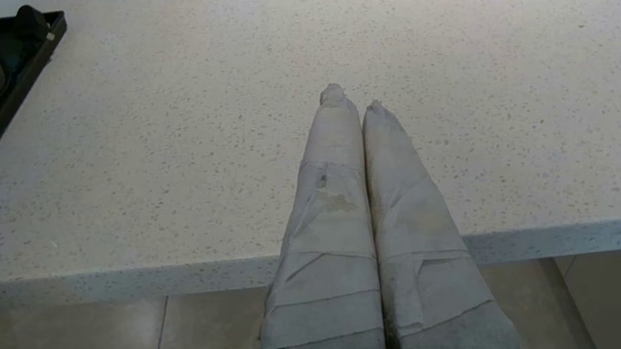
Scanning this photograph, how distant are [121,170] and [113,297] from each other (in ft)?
0.32

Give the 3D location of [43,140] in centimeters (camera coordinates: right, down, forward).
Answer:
(-22.6, -2.9, 40.4)

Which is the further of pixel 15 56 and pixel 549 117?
pixel 15 56

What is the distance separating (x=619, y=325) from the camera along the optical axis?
34.60 inches

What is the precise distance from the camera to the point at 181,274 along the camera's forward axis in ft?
1.01

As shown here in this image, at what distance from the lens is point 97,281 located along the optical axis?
0.31 meters

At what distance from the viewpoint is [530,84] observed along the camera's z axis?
39.1 centimetres

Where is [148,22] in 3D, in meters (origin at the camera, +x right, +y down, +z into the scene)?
(-0.181, -0.171, 0.526)

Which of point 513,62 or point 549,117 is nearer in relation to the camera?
point 549,117

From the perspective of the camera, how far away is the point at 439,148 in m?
0.35

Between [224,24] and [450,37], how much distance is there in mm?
238

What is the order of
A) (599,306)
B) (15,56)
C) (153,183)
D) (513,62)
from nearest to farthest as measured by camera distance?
(153,183) < (513,62) < (15,56) < (599,306)

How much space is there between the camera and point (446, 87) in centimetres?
39.8

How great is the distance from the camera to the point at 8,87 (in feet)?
1.44

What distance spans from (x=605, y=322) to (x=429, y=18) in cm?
77.8

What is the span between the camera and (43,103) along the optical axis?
44.1 centimetres

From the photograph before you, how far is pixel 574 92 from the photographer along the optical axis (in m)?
0.38

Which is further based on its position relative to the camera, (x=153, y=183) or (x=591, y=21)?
(x=591, y=21)

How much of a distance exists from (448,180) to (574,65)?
0.18 meters

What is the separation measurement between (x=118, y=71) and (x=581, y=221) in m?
0.42

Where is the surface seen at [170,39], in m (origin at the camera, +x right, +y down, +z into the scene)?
(-0.147, -0.143, 0.496)

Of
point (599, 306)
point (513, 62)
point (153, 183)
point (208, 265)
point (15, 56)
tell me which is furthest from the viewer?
point (599, 306)

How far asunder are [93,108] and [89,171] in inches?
3.26
